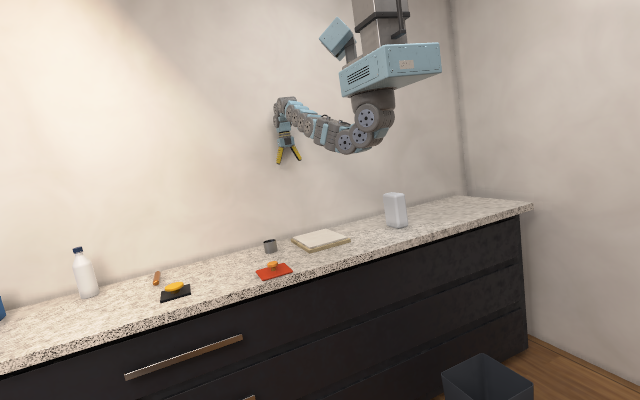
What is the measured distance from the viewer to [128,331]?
1138mm

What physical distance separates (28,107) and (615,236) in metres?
2.690

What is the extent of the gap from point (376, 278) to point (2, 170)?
1649 mm

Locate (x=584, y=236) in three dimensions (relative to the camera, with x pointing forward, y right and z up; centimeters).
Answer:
(174.4, 135.4, -18.7)

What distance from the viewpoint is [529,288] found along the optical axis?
210.1 centimetres

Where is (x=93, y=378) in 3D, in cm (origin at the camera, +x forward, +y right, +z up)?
(114.1, -75.9, -59.8)

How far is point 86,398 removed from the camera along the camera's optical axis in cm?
113.8

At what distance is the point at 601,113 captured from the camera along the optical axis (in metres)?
1.566

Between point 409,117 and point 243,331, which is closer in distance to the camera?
point 243,331

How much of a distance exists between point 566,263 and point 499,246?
1.291ft

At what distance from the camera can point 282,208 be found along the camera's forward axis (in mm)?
1892

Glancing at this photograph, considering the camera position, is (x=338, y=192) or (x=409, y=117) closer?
(x=338, y=192)

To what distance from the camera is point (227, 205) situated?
1776mm

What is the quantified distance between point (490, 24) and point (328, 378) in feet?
6.877

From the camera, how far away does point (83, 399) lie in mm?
1135

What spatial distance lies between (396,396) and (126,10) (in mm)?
2190

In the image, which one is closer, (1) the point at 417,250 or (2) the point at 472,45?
(1) the point at 417,250

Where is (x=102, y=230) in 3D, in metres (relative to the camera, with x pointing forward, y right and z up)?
(1.569, -1.002, -0.140)

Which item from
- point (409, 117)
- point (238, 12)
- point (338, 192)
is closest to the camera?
point (238, 12)

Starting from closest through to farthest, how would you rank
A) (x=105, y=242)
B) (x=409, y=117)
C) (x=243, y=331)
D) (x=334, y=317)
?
(x=243, y=331)
(x=334, y=317)
(x=105, y=242)
(x=409, y=117)

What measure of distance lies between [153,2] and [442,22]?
169.9 cm

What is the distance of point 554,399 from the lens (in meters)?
1.656

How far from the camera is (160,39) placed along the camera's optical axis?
159.5 cm
